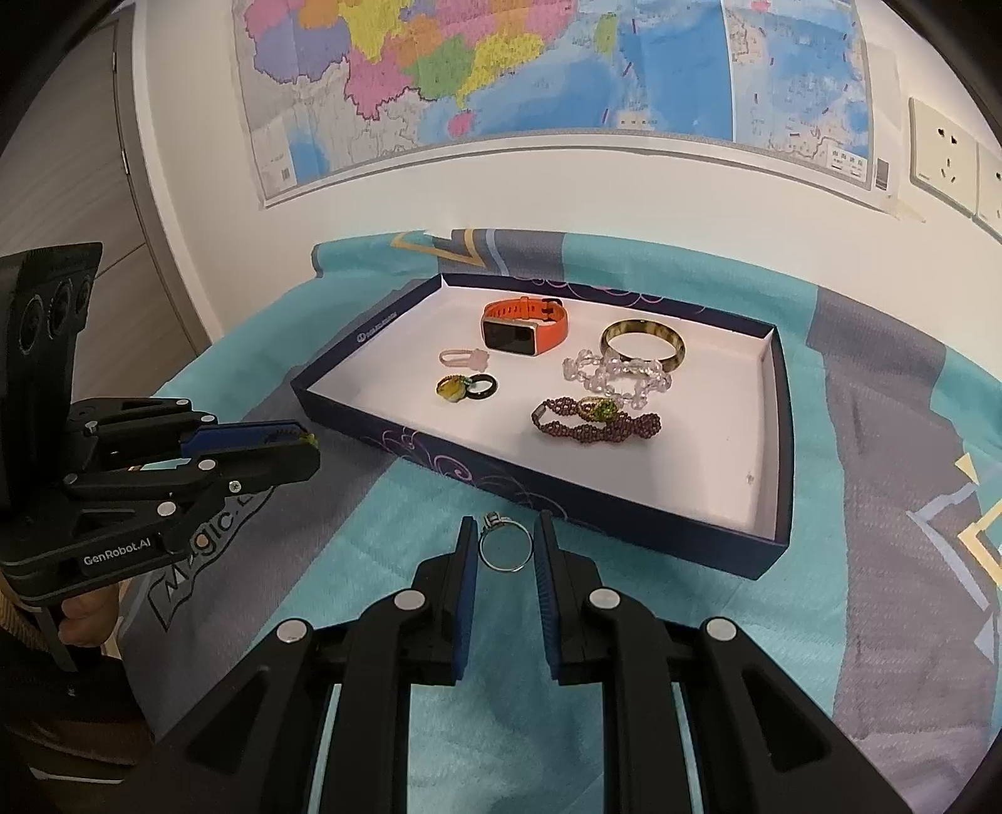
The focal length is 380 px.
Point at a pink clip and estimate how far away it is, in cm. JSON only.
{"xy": [475, 360], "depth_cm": 26.3}
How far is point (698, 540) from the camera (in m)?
0.134
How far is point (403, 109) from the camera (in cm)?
32.5
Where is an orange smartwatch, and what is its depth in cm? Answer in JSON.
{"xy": [506, 326], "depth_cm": 26.1}
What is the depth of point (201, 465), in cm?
10.5
